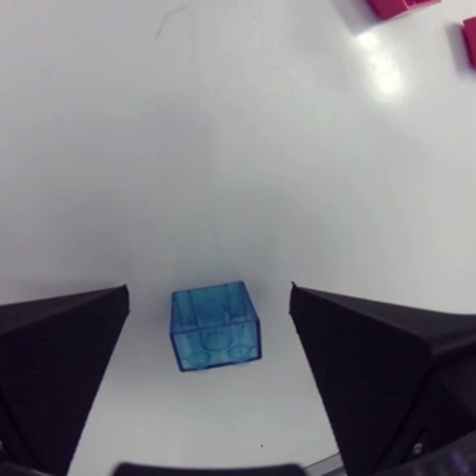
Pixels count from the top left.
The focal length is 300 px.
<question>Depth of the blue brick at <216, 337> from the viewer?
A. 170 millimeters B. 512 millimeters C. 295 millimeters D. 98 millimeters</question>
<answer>D.</answer>
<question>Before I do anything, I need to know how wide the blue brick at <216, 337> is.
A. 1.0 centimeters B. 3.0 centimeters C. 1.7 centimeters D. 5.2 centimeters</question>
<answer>B.</answer>
